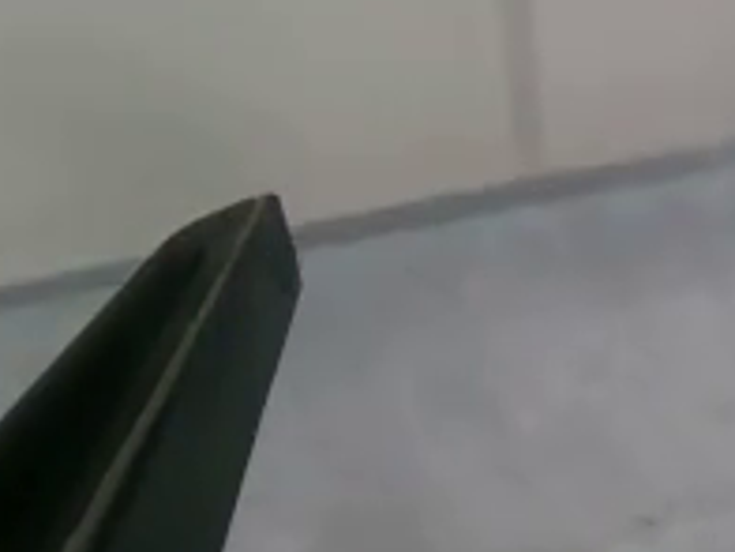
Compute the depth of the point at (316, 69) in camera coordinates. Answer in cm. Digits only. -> 70.9
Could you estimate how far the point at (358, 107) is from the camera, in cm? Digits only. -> 74.6
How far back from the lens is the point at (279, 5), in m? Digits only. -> 0.660
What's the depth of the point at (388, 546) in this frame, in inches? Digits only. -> 32.5
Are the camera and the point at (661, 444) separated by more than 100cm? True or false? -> false
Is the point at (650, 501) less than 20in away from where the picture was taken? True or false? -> false
